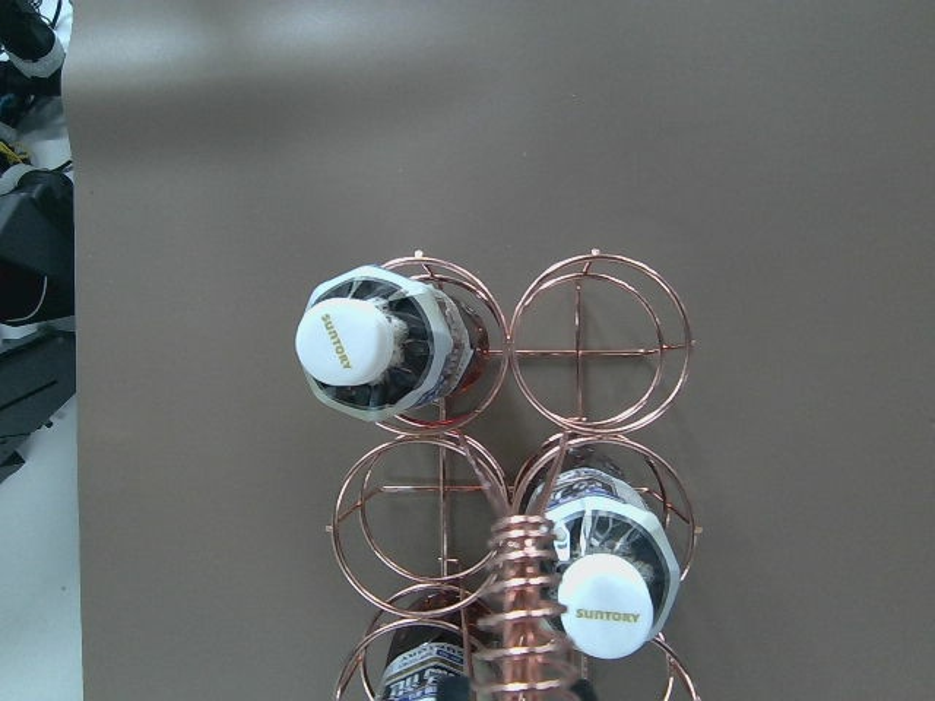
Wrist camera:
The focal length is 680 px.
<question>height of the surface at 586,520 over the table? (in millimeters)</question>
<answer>Approx. 180 mm.</answer>
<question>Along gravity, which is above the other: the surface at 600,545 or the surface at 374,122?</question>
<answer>The surface at 600,545.</answer>
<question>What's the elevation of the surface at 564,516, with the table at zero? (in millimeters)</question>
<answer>Approx. 175 mm.</answer>
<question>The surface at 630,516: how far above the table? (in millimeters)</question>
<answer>Approx. 179 mm.</answer>
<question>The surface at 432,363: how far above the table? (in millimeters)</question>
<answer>Approx. 174 mm.</answer>
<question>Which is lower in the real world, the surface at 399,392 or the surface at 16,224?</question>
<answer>The surface at 16,224.</answer>
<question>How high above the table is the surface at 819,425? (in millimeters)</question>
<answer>Approx. 0 mm.</answer>
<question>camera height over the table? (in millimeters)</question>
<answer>Approx. 440 mm.</answer>
